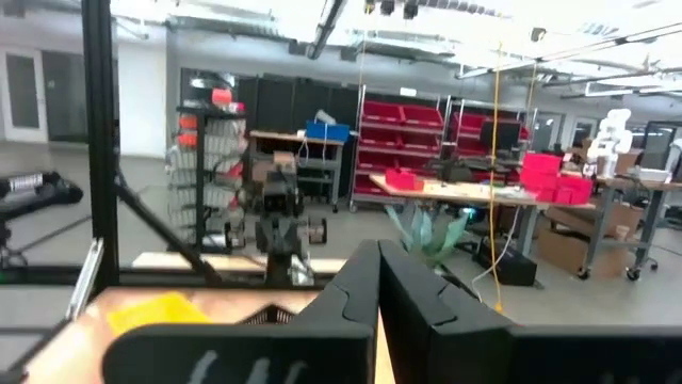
The range from the camera to the spot at pixel (474, 142) is 4.70 metres.
The camera is separated from the spot at pixel (475, 178) by 3.44 metres.
The camera is separated from the spot at pixel (46, 243) by 2.68 metres.
